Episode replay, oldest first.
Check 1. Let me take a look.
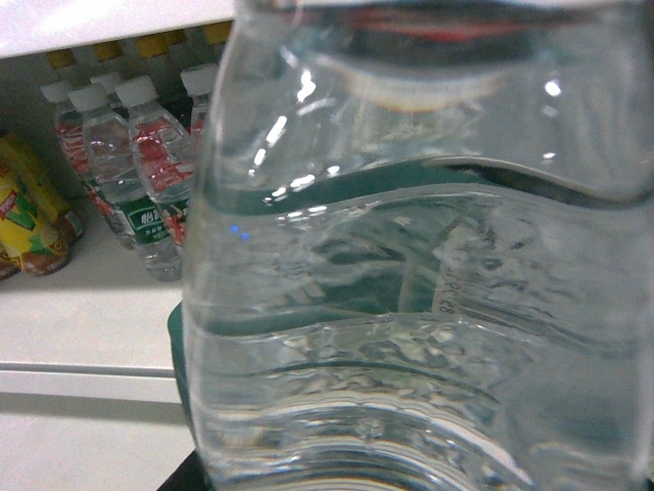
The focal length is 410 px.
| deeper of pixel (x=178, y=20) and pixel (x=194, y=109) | pixel (x=194, y=109) |
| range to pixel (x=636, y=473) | 107 millimeters |
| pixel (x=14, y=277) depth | 569 millimeters |
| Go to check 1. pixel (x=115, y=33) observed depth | 189 millimeters |
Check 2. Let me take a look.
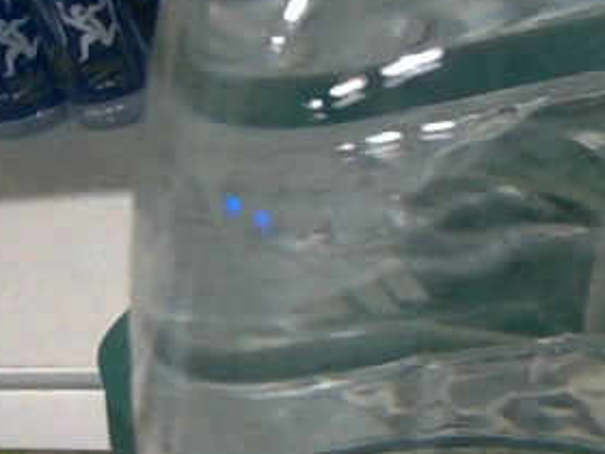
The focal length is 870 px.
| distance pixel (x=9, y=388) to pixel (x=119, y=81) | 224 millimeters |
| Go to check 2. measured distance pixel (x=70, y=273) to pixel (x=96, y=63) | 157 millimeters |
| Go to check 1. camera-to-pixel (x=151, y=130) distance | 369 millimeters |
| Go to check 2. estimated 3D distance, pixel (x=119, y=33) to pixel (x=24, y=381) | 240 millimeters |
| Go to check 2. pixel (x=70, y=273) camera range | 456 millimeters |
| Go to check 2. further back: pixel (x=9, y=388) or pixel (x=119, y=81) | pixel (x=119, y=81) |
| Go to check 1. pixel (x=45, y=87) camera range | 465 millimeters |
